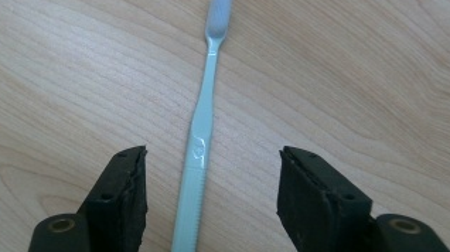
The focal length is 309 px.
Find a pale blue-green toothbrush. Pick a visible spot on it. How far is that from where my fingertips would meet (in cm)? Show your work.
Where the fingertips would meet: pixel (212, 168), depth ~ 11.2 cm
Pale blue-green toothbrush: pixel (204, 122), depth ~ 17.1 cm
Ahead = object depth - fingertip depth = 17.1 - 11.2 = 5.9 cm
Right of the fingertips ~ 0.1 cm
Down from the fingertips ~ -2.2 cm
Distance = sqrt(ahead**2 + right**2 + down**2) = sqrt(5.9**2 + 0.1**2 + (-2.2)**2) = 6.3 cm
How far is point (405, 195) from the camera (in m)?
0.18
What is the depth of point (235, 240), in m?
0.17
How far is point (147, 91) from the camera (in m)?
0.17
